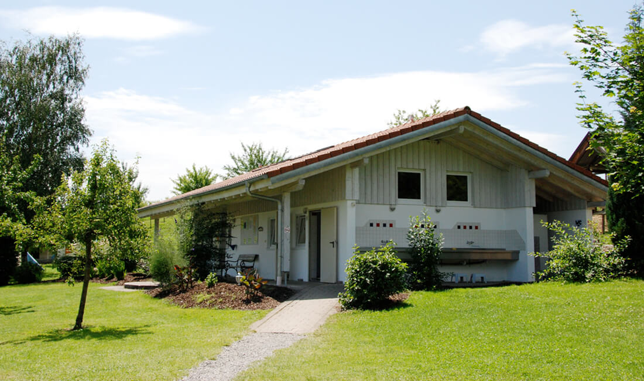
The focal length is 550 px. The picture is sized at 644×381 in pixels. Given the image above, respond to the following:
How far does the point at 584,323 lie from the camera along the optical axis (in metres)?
7.91

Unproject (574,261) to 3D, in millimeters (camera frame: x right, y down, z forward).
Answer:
(5507, 1551, 12000)

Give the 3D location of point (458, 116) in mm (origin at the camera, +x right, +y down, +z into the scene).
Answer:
(3533, -1907, 14289)

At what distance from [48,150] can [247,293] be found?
2078 cm

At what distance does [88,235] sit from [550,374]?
8556 mm

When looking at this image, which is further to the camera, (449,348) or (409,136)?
(409,136)

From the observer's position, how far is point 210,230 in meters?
16.6

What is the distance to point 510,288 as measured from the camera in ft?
39.9

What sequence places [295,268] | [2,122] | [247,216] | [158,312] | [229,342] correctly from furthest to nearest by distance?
1. [2,122]
2. [247,216]
3. [295,268]
4. [158,312]
5. [229,342]

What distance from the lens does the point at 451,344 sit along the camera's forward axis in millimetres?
7383

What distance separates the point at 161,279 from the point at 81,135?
17684 millimetres

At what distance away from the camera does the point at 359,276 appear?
10.6m

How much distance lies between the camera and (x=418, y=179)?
50.6 feet

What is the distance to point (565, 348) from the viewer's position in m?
6.77

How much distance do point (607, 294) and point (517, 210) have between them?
618cm

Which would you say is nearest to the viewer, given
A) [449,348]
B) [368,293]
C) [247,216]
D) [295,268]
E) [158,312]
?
[449,348]

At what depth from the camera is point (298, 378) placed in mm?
6414

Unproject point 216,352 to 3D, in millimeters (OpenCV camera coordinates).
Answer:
(-1531, 2346, 7977)

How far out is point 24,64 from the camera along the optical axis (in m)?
28.5

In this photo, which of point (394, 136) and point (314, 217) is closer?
point (394, 136)

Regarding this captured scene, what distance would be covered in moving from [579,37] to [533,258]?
32.7 feet

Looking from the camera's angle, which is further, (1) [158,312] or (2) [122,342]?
(1) [158,312]

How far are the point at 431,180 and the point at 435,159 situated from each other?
0.63 meters
